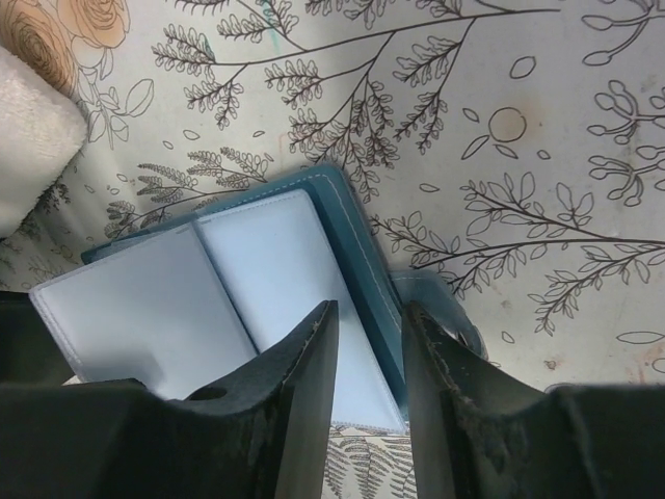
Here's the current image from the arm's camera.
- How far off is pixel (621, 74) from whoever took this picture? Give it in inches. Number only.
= 3.7
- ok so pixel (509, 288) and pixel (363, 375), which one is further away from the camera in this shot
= pixel (363, 375)
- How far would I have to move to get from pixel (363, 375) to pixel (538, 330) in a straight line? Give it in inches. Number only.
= 2.5
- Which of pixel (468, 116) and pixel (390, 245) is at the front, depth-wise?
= pixel (468, 116)
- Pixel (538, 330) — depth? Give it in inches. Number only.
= 5.2
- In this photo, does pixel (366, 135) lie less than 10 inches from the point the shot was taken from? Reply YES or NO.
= YES
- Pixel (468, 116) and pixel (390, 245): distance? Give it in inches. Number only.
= 1.9
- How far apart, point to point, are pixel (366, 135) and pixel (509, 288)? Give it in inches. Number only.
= 2.4
